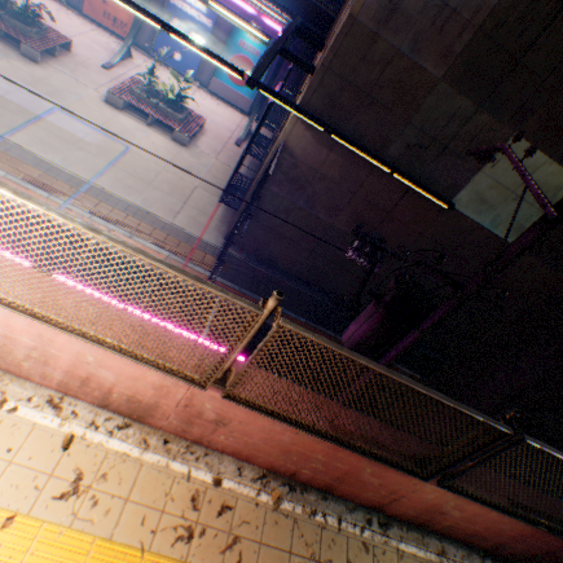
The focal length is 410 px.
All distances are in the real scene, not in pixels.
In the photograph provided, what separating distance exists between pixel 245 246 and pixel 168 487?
1305cm

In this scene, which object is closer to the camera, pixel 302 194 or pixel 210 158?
pixel 302 194

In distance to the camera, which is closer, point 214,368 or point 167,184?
point 214,368

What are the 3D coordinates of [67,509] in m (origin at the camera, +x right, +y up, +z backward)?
(-1.81, -1.94, -3.77)

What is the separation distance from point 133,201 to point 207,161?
17.8 ft

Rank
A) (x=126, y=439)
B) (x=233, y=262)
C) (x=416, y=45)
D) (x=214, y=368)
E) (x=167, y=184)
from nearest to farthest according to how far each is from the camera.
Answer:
(x=214, y=368) → (x=126, y=439) → (x=416, y=45) → (x=233, y=262) → (x=167, y=184)

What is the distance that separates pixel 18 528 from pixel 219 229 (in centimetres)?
1408

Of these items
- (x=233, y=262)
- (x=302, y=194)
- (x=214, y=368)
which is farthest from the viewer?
(x=233, y=262)

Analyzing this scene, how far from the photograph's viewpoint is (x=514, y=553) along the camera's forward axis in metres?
5.31

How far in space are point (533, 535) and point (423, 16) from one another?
39.2 feet

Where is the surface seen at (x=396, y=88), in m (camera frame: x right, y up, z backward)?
(3.51, 5.85, -12.10)

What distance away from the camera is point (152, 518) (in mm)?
3996

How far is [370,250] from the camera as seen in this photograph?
9396 millimetres

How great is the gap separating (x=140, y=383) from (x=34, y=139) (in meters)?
14.9

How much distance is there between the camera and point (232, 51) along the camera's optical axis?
23026mm

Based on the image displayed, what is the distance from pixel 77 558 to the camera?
358cm

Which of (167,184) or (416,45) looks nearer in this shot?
(416,45)

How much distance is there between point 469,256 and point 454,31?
787cm

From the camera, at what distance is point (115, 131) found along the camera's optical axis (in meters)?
18.0

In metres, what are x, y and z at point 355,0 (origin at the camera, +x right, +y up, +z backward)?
(2.14, 8.09, -11.51)

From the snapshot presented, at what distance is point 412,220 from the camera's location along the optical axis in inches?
584

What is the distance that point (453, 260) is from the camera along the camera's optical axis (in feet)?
51.3

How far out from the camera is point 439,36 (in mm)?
11056
